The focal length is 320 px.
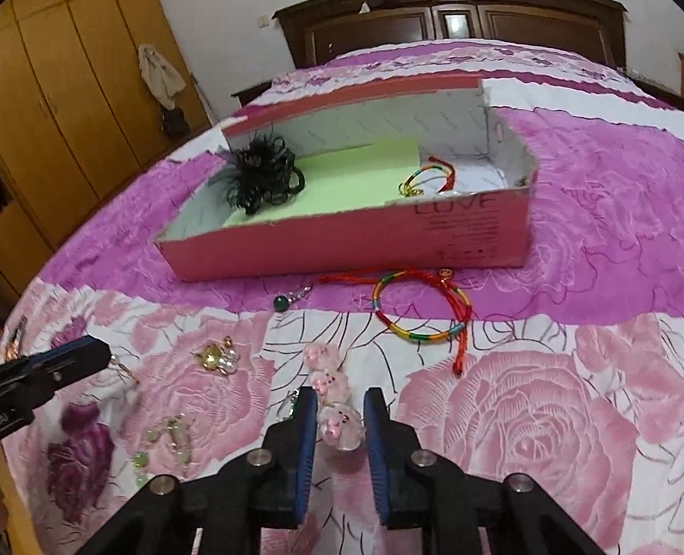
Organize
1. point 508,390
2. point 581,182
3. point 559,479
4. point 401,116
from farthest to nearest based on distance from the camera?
point 401,116
point 581,182
point 508,390
point 559,479

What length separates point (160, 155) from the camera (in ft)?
6.093

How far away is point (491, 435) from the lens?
108mm

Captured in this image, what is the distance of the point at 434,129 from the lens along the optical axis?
0.891 ft

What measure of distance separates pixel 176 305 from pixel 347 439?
187 mm

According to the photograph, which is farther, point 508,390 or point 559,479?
point 508,390

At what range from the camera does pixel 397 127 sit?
0.281 metres

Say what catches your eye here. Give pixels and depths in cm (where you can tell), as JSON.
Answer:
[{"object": "green pendant", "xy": [281, 302], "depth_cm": 19.9}, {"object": "rainbow bracelet", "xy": [422, 309]}]

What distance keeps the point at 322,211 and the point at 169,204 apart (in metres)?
0.226

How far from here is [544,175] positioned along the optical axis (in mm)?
225

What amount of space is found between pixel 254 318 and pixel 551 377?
0.173 m

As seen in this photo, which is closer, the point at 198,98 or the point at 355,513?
the point at 355,513

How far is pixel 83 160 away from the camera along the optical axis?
1340 mm

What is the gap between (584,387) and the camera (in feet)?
0.352

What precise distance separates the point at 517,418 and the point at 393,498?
0.259 feet

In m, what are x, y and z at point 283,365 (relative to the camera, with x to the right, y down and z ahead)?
(-0.032, 0.047, 0.166)

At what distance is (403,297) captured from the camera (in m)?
0.177

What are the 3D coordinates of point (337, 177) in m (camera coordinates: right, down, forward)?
(-0.005, -0.102, 0.315)
